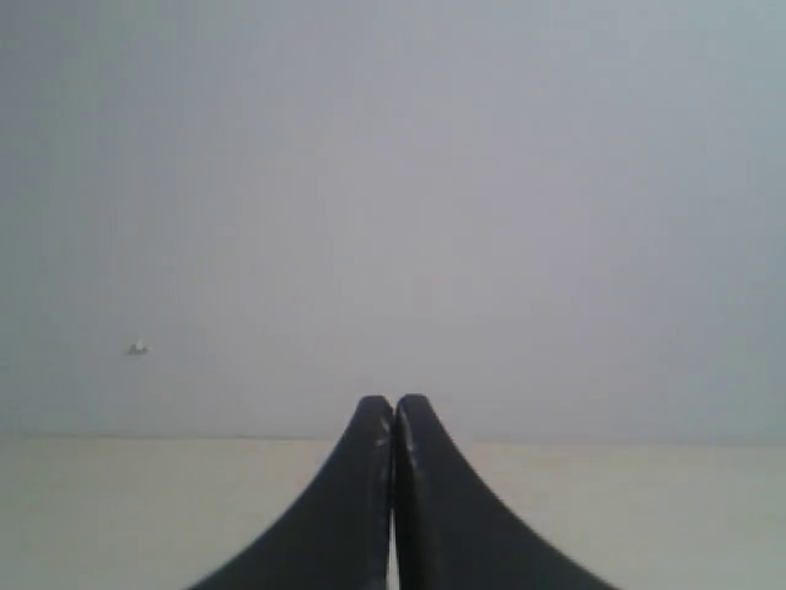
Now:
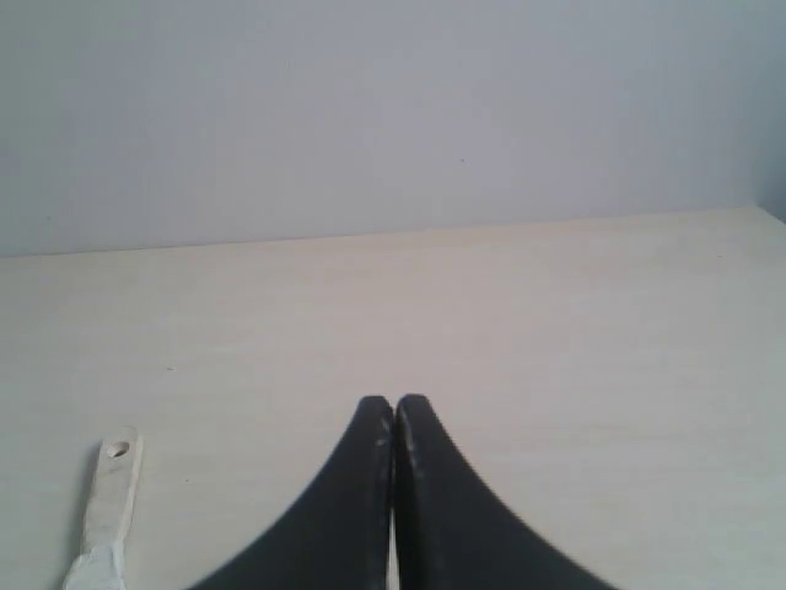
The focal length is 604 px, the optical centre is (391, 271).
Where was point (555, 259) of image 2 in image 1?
[699, 500]
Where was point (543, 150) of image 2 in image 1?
[683, 378]
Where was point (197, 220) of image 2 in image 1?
[344, 417]
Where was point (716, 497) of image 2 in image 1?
out of view
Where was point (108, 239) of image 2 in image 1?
[267, 428]
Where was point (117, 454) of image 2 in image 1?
out of view
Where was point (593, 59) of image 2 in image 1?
[735, 300]
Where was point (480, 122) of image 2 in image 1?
[617, 349]
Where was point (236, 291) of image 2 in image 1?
hidden
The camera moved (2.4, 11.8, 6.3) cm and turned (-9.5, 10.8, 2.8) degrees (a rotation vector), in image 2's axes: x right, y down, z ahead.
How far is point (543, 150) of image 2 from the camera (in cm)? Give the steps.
In image 1: (683, 378)
Lens distortion: small
Without the rotation = (683, 378) rotated by (9.5, -10.8, -2.8) degrees = (552, 262)
Parallax in y = 262 - 150 = 112 px
Pixels from centre = 262 - 271 = -9 px
Depth = (focal length * move down - pixels from centre * move ahead) / parallax = (604 * 11.8 - (-9) * 6.3) / 112 = (7127.2 - (-56.7)) / 112 = 7183.9 / 112 = 64.1 cm
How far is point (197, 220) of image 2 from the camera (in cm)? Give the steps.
In image 1: (344, 417)
Lens distortion: small
Without the rotation = (344, 417) rotated by (9.5, -10.8, -2.8) degrees = (234, 322)
Parallax in y = 322 - 220 = 102 px
Pixels from centre = 322 - 271 = 51 px
Depth = (focal length * move down - pixels from centre * move ahead) / parallax = (604 * 11.8 - 51 * 6.3) / 102 = (7127.2 - 321.3) / 102 = 6805.9 / 102 = 66.7 cm
